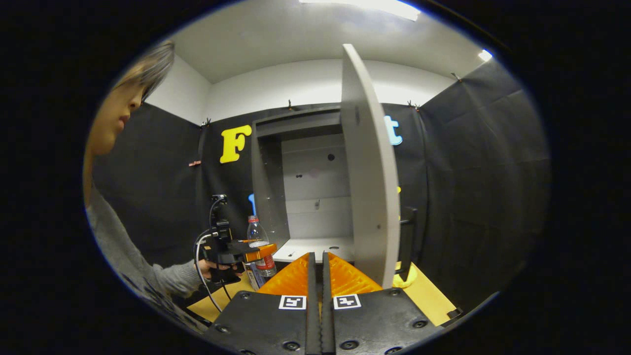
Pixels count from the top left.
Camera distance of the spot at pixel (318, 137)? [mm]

Roughly 797 mm.

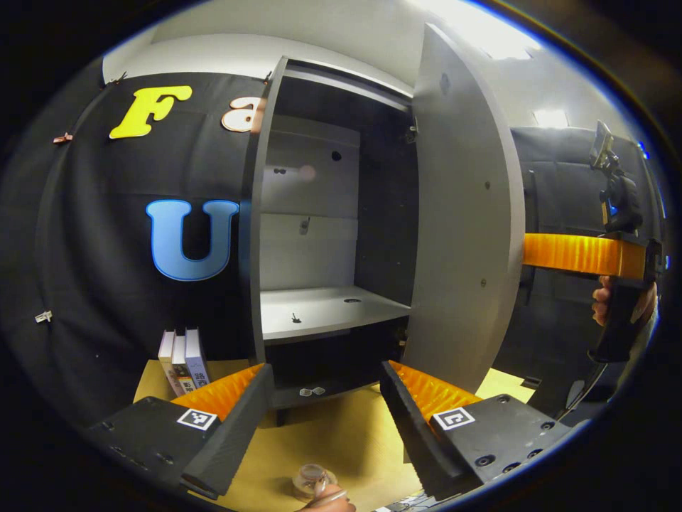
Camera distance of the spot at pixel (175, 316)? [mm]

Roughly 581 mm.

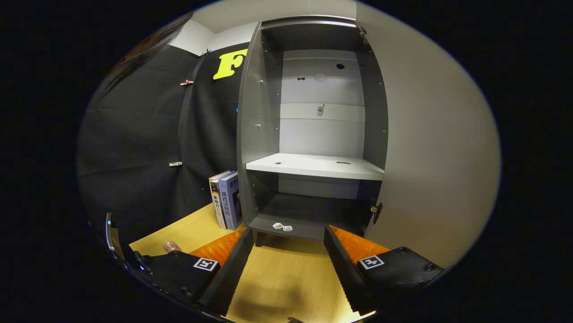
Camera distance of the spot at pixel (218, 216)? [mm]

Roughly 460 mm.

